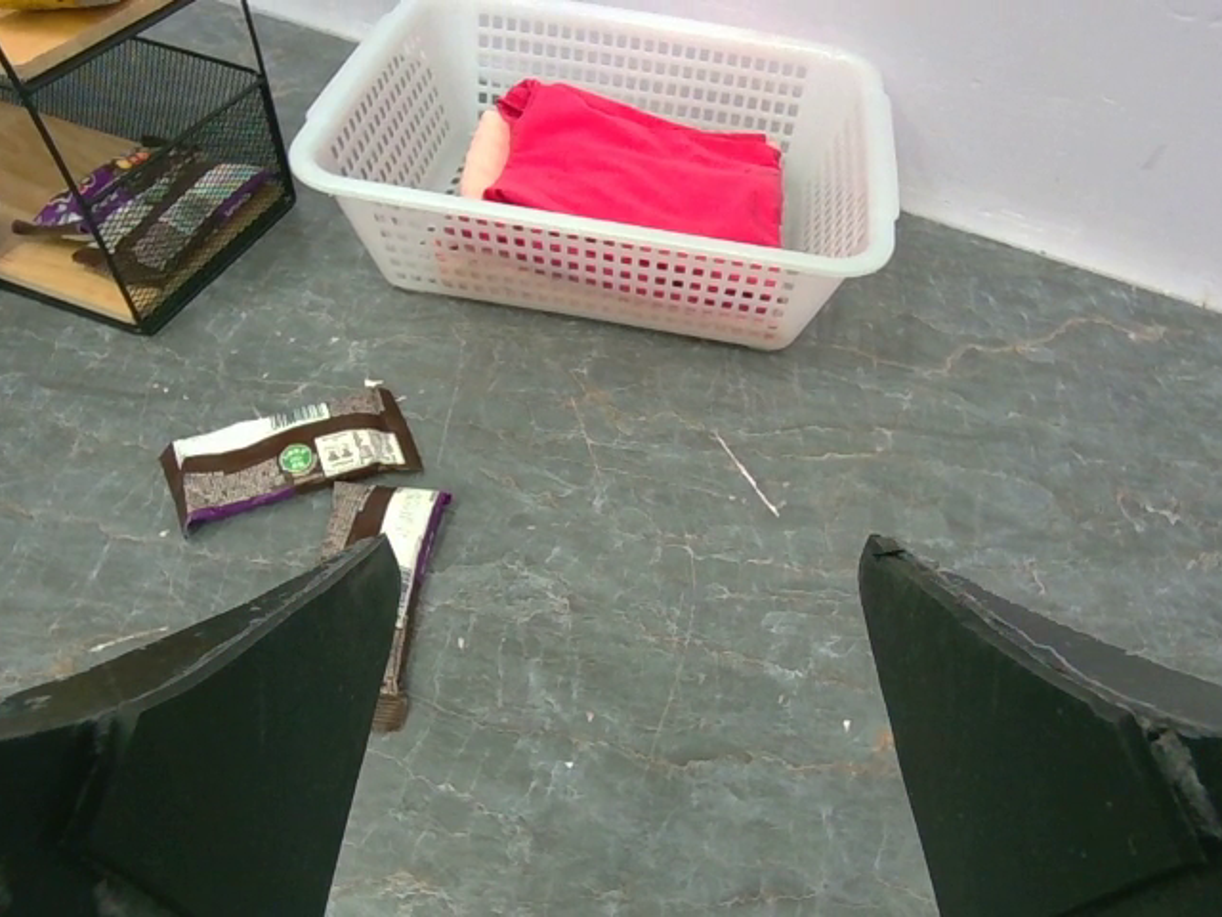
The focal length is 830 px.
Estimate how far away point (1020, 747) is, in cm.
8.8
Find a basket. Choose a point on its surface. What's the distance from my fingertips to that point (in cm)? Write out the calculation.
Where the fingertips would meet: pixel (626, 554), depth ≈ 15.0 cm
Basket: pixel (720, 77), depth ≈ 61.8 cm
Forward = object depth - fingertip depth = 61.8 - 15.0 = 46.8 cm
Right of the fingertips ≈ 6.6 cm
Down from the fingertips ≈ -30.5 cm
Total distance = √(forward² + right² + down²) = √(46.8² + 6.6² + (-30.5)²) = 56.2 cm
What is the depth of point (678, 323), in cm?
52.3
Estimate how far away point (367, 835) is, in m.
0.345
